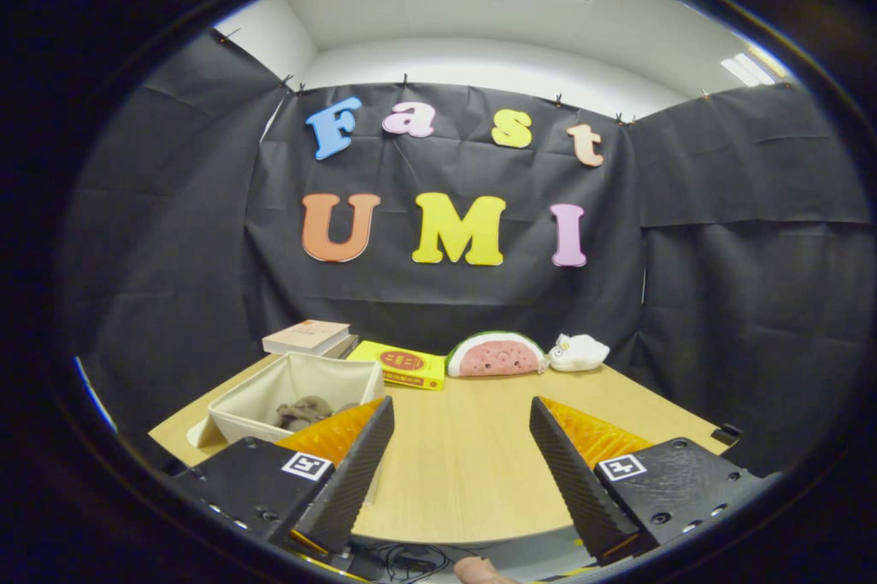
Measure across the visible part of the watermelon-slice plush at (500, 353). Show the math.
Actual size ≈ 28.4 cm
Edge pixels: (449, 357), (543, 351)
Size in pixels = √((543 − 449)² + (357 − 351)²) = 94 px
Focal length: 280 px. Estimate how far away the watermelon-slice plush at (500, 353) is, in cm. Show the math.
Depth = focal length × actual size / size in pixels = 280 × 28.4 / 94 = 84.6 cm
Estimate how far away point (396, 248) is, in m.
1.076
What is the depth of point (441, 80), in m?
1.097
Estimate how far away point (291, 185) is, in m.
1.006
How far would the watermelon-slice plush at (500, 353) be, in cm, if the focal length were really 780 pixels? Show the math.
Depth = focal length × actual size / size in pixels = 780 × 28.4 / 94 = 235.7 cm
